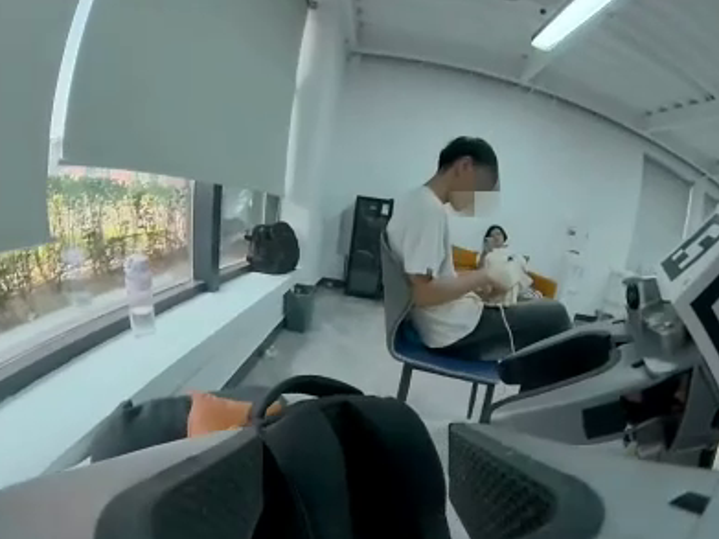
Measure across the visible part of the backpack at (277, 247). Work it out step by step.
Physical size ≈ 40.3 cm
Edges: (249, 247), (298, 247)
Size in the image = 298 - 249 = 49 px
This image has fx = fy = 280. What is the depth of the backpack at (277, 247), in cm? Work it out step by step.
Distance from the camera = focal length * physical size / size in the image = 280 * 40.3 / 49 = 230.3 cm
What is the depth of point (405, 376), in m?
1.060
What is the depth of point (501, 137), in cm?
313.7
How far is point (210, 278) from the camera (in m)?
1.480
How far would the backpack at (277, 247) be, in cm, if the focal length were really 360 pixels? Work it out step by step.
Distance from the camera = focal length * physical size / size in the image = 360 * 40.3 / 49 = 296.1 cm
